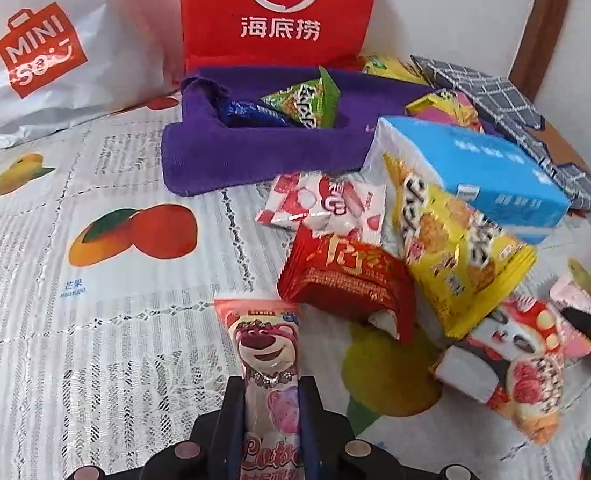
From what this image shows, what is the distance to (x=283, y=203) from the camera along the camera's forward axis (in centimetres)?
19.5

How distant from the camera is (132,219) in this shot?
0.630ft

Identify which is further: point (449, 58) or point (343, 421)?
point (449, 58)

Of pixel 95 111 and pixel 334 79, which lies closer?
pixel 95 111

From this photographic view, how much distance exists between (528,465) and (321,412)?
0.124 metres

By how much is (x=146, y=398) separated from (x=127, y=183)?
16.3 cm

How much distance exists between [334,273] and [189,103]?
192 mm

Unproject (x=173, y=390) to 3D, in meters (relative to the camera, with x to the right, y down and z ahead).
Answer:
(-0.051, 0.061, 0.120)

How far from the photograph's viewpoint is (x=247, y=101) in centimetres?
35.2

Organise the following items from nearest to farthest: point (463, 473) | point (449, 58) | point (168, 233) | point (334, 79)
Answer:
point (463, 473), point (168, 233), point (334, 79), point (449, 58)

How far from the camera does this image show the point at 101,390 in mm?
113

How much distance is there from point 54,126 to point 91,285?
27.0 centimetres

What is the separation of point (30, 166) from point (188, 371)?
0.270 metres

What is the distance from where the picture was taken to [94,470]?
0.054 meters

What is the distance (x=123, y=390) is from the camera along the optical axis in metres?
0.115

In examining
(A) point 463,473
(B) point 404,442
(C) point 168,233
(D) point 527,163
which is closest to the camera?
(A) point 463,473

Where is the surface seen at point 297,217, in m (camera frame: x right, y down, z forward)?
(0.001, -0.013, 0.187)

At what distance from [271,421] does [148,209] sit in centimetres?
15.9

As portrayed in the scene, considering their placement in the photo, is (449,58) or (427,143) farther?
(449,58)

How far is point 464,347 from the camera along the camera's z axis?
0.118m

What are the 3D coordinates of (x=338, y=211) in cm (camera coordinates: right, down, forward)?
(2.5, -1.7, 18.8)

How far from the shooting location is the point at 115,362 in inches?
4.87

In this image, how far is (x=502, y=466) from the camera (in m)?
0.104
